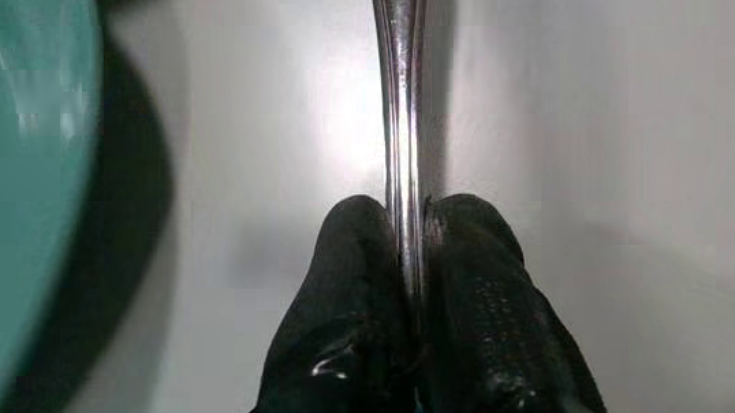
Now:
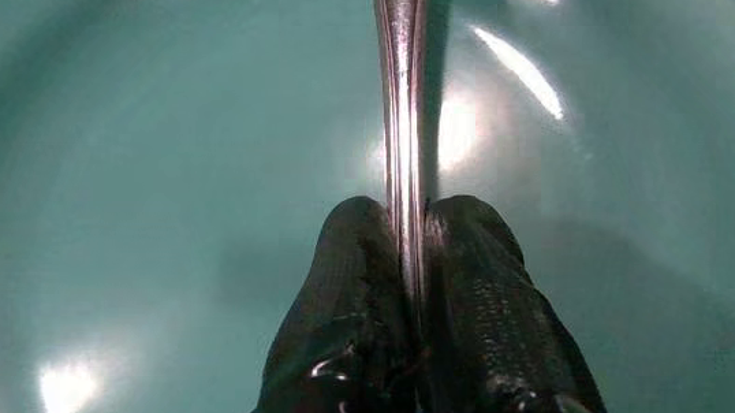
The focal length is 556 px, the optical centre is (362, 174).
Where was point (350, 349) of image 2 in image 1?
on the gripper
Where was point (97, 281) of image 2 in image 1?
out of view
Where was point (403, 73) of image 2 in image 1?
moved
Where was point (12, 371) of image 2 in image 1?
out of view
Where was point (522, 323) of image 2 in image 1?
on the gripper
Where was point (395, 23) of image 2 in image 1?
moved
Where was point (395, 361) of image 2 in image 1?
on the gripper
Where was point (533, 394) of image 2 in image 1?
on the gripper
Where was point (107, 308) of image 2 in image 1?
out of view
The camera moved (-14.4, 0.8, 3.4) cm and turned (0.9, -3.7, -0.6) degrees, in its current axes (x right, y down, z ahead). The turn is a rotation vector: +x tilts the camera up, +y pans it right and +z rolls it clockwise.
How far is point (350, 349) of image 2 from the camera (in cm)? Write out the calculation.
In image 1: it moves with the camera, so can't triangulate
Depth: about 6.3 cm
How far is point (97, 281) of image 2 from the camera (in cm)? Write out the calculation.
In image 1: out of view, so can't triangulate
Depth: about 12.7 cm
